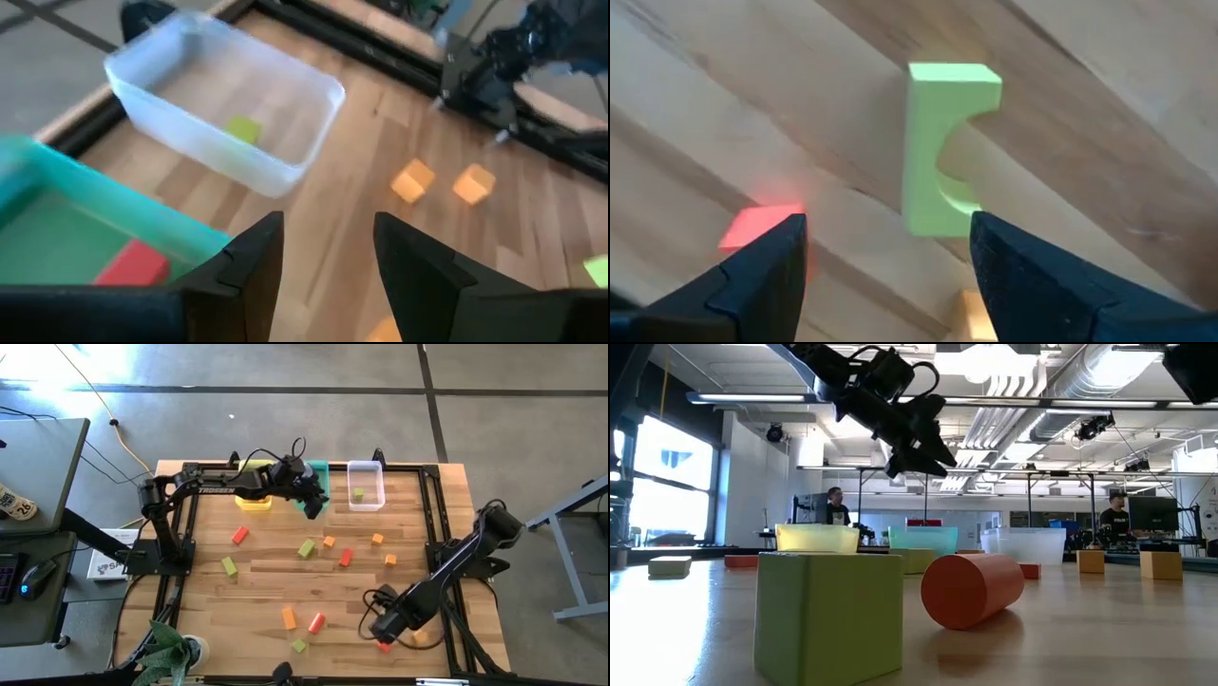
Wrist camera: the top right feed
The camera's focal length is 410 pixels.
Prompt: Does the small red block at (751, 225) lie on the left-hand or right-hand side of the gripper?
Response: Left

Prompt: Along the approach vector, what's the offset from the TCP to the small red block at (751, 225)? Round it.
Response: 6 cm

